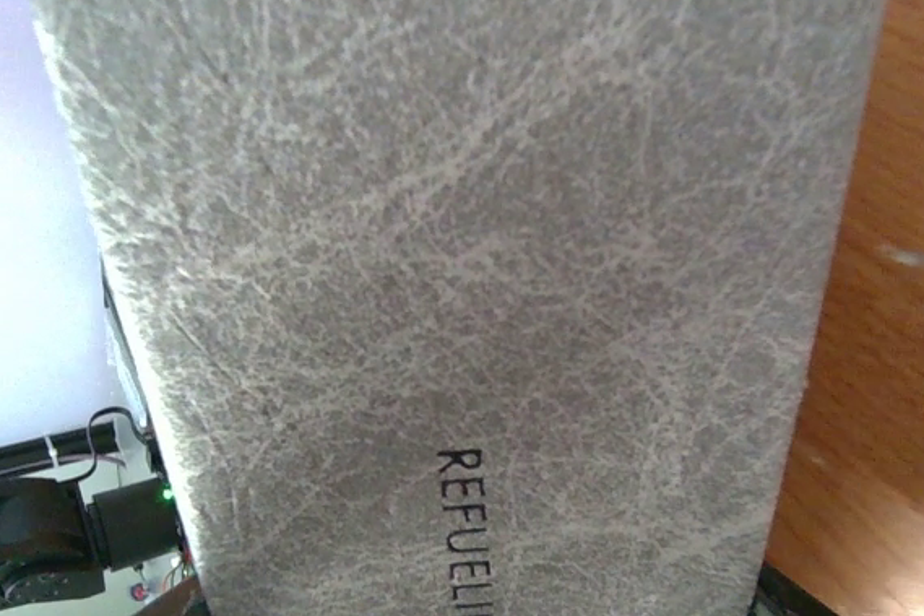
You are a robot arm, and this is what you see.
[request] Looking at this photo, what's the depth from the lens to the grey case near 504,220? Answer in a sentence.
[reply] In this image, the depth of the grey case near 504,220 is roughly 5 cm.
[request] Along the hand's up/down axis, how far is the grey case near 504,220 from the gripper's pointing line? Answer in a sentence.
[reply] Seen from the wrist camera, the grey case near 504,220 sits off the gripper axis vertically, at 6 cm up.
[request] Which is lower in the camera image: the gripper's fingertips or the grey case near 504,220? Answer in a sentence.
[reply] In the camera image, the gripper's fingertips appear lower than the grey case near 504,220.
